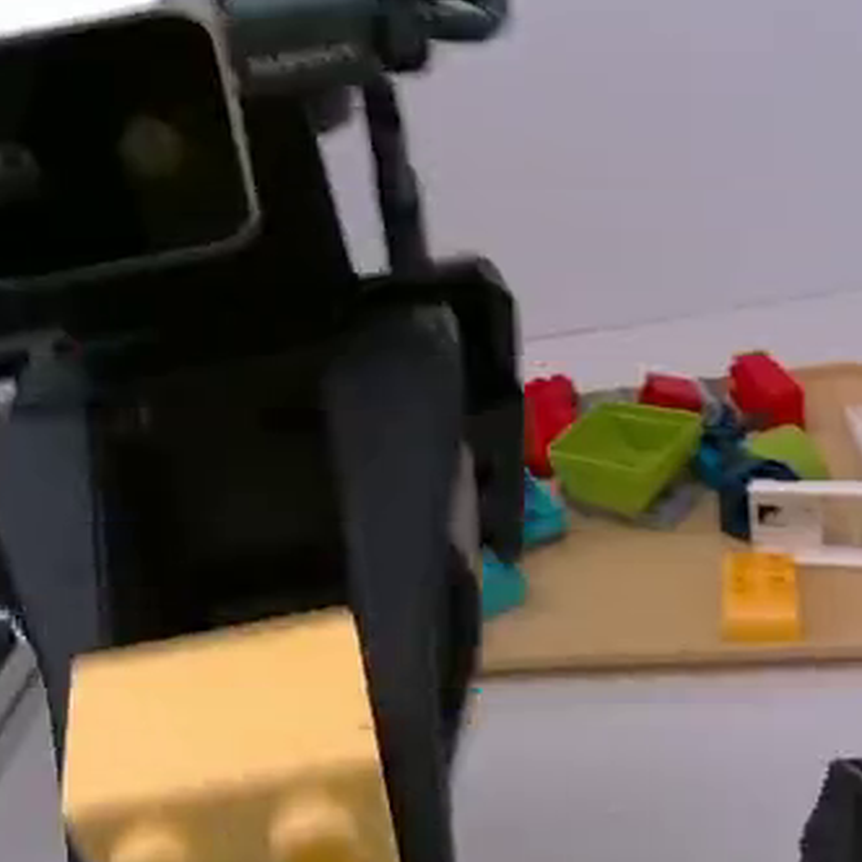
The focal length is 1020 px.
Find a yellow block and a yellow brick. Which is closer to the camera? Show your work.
Yellow block: pixel (232, 790), depth ~ 9.7 cm
Yellow brick: pixel (759, 598), depth ~ 46.1 cm
Depths: 9.7 < 46.1
Answer: yellow block
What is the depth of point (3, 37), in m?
0.115
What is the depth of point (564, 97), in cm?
73.2
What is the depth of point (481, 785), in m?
0.436
